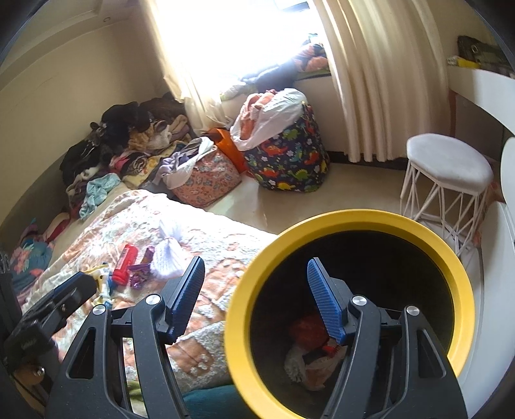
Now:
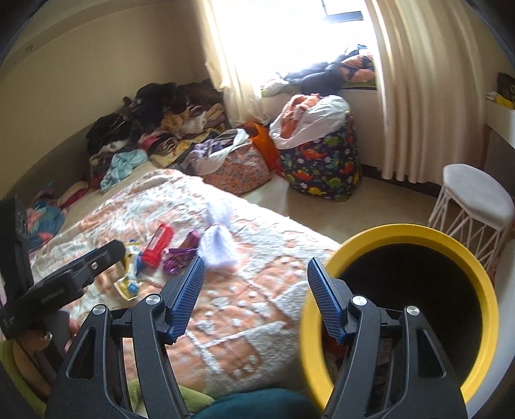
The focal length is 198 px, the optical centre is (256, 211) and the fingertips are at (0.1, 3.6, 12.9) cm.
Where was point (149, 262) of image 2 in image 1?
[118, 280]
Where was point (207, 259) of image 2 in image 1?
[160, 270]
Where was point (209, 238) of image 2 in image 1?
[160, 252]
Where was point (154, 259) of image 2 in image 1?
[122, 277]
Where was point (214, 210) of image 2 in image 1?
[165, 226]
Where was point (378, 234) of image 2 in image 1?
[320, 223]
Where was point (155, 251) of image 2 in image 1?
[122, 270]
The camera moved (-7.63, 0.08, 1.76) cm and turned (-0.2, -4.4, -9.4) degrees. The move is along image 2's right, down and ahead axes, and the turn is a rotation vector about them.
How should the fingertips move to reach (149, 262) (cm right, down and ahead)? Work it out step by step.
In image 1: (118, 280)
Lens distortion: too large to triangulate
Depth by eye ~ 30.4 cm
Right of the camera ~ -18.8 cm
Down from the camera ~ 8.9 cm
From the fingertips = (right, down, depth) - fingertips = (-18.8, 8.9, 30.4) - (0.1, 3.6, 12.9) = (-18.9, 5.3, 17.5) cm
If I closed now, would that point be between the fingertips? no
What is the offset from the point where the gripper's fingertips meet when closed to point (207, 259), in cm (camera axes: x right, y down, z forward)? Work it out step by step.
In image 1: (160, 270)
Lens distortion: too large to triangulate
Depth by eye ~ 27.0 cm
Right of the camera ~ -6.9 cm
Down from the camera ~ 6.8 cm
From the fingertips = (right, down, depth) - fingertips = (-6.9, 6.8, 27.0) - (0.1, 3.6, 12.9) = (-7.0, 3.2, 14.1) cm
If I closed now, would that point be between the fingertips? no
